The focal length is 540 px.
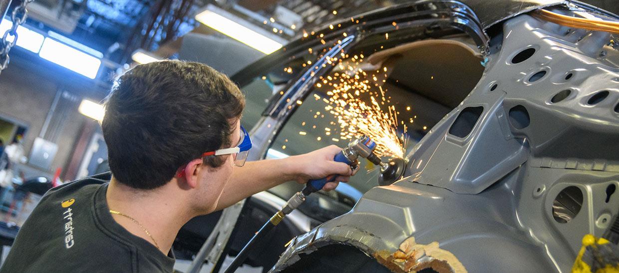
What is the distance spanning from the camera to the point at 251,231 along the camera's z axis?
2629 mm

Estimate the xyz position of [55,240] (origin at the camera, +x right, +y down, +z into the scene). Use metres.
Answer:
(-0.62, 0.25, 1.31)

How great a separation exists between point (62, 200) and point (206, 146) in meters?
0.46

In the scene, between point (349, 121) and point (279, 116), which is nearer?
point (349, 121)

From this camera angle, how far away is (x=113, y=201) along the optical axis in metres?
1.42

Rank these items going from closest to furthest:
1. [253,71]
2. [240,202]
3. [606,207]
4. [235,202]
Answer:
[606,207] → [235,202] → [240,202] → [253,71]

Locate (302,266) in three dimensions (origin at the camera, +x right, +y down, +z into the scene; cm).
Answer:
(-2, 35, 146)

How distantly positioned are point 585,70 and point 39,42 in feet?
50.1

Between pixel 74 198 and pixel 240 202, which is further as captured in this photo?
pixel 240 202

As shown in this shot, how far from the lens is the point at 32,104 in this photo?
18.2m

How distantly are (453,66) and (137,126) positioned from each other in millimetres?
1157

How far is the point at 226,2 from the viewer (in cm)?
765

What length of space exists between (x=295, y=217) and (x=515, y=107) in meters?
1.27

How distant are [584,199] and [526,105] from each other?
27 cm

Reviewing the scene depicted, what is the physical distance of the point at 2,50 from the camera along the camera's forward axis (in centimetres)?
214

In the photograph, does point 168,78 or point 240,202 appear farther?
point 240,202

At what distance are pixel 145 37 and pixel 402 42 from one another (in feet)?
44.1

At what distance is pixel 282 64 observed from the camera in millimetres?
3160

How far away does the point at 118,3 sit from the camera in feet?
53.5

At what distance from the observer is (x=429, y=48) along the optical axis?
2.04 m

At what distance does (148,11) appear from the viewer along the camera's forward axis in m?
15.7

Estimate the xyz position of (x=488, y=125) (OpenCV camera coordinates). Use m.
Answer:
(0.44, -0.03, 1.32)

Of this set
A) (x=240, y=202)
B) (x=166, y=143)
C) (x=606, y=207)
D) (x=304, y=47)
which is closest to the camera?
(x=606, y=207)
